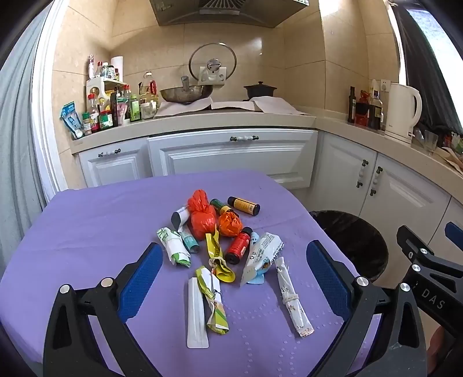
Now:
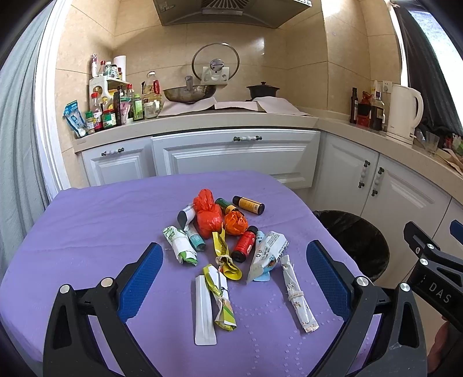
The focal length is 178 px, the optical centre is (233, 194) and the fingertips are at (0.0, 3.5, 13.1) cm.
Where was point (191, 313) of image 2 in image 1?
[184, 316]
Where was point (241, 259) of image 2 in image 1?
[235, 262]
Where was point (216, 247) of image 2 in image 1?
[210, 249]
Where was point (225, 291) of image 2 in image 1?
[218, 293]
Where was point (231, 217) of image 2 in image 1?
[225, 218]
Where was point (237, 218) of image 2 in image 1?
[231, 219]
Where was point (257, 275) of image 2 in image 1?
[251, 278]
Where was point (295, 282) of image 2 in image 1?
[289, 284]
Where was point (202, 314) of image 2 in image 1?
[194, 317]
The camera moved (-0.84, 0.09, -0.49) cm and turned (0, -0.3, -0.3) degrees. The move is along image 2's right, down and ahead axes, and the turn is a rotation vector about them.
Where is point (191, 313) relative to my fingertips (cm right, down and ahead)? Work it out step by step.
Match in image 1: (184, 316)
Lens distortion: too large to triangulate
Depth ~ 17.7 cm
Right of the camera ~ -5.1 cm
Down from the camera ~ 14.4 cm
Offset = (right, down, depth) - fingertips = (-5.1, 14.4, 17.7) - (0.0, 3.5, 13.1) = (-5.1, 10.9, 4.6) cm
Is that point where the fingertips would close? no
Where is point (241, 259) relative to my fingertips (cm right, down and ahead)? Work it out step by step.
Match in image 1: (235, 262)
Lens distortion: small
Without the rotation = (235, 262) rotated by (0, 0.3, 0.3) degrees = (236, 262)
Shift in x = 236 - 241 = -5 px, too small to triangulate
Depth ~ 24.7 cm
Right of the camera ~ 1.2 cm
Down from the camera ~ 9.5 cm
Offset = (right, down, depth) - fingertips = (1.2, 9.5, 24.7) - (0.0, 3.5, 13.1) = (1.2, 6.0, 11.6) cm
Is that point where the fingertips would close? no
